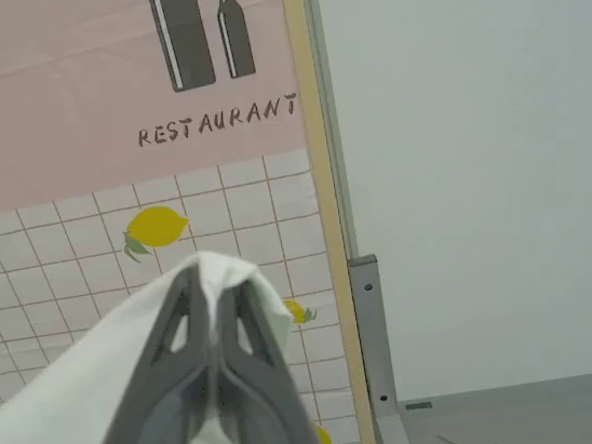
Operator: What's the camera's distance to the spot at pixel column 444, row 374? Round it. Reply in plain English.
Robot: In camera coordinates, the spot at pixel column 444, row 374 has a depth of 37 inches.
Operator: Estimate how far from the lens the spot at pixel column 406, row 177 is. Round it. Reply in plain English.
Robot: Measured from the camera, the spot at pixel column 406, row 177 is 31 inches away.
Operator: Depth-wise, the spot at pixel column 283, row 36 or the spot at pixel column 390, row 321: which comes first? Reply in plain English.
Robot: Looking at the spot at pixel column 283, row 36 and the spot at pixel column 390, row 321, the camera sits closer to the spot at pixel column 283, row 36.
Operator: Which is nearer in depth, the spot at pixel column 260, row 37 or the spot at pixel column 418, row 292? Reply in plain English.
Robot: Checking the spot at pixel column 260, row 37 against the spot at pixel column 418, row 292, the one with less depth is the spot at pixel column 260, row 37.
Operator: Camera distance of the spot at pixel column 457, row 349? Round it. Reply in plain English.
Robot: The depth of the spot at pixel column 457, row 349 is 36 inches.
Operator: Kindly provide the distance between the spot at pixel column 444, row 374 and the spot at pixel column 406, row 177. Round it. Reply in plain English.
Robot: The Euclidean distance from the spot at pixel column 444, row 374 to the spot at pixel column 406, row 177 measures 14 inches.
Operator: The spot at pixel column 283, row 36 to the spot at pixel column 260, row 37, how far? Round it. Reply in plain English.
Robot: As the crow flies, the spot at pixel column 283, row 36 to the spot at pixel column 260, row 37 is 1 inch.
